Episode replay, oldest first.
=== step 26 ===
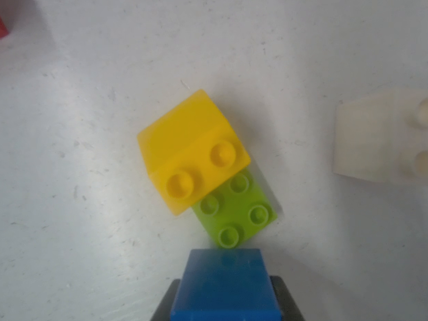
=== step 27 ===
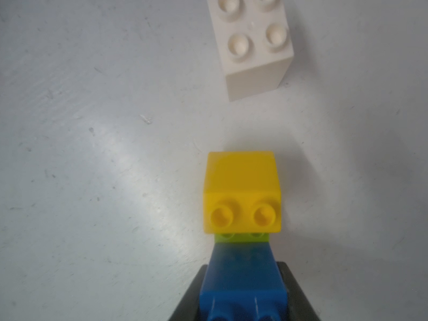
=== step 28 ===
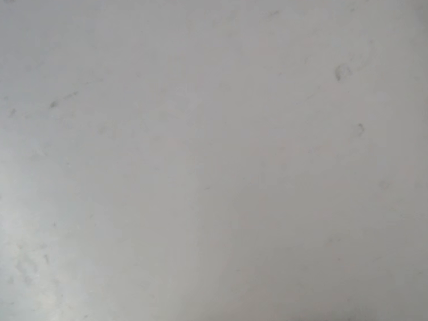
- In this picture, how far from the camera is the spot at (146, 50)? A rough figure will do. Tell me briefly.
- Looks like 108mm.
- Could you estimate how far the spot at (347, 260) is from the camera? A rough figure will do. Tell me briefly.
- The camera is 106mm from the spot at (347, 260).
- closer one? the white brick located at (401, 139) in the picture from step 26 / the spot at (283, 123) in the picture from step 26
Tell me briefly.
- The white brick located at (401, 139) in the picture from step 26 is the nearer one.
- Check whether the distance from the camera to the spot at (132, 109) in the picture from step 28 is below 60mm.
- No
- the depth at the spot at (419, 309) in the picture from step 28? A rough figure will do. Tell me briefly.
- It's roughly 106mm from the lens.
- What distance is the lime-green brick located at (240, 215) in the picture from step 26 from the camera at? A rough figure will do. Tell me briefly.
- I'd estimate 102mm.
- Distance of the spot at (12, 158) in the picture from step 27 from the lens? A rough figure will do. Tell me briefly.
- About 120mm.
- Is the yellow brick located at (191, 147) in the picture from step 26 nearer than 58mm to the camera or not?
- No
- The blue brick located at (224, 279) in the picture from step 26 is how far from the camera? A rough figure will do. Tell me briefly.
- I'd estimate 84mm.
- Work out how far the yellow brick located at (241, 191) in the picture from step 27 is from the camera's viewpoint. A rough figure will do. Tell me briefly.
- Around 80mm.
